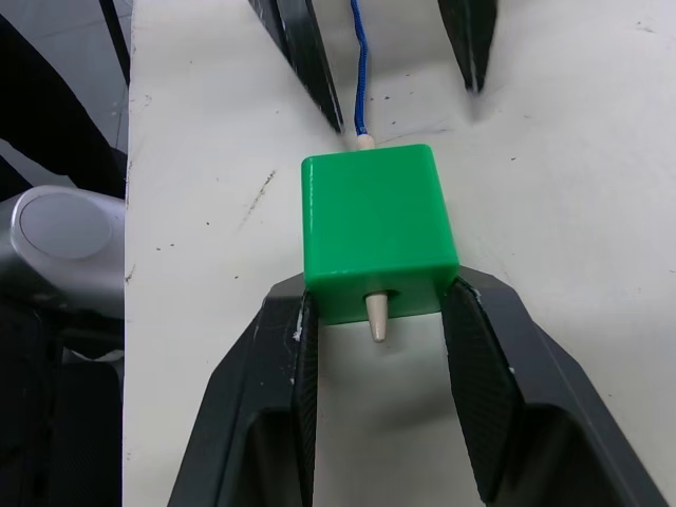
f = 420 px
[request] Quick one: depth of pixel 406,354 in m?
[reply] About 0.096 m.
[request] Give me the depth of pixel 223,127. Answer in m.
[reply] About 0.138 m.
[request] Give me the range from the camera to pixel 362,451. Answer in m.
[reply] About 0.088 m.
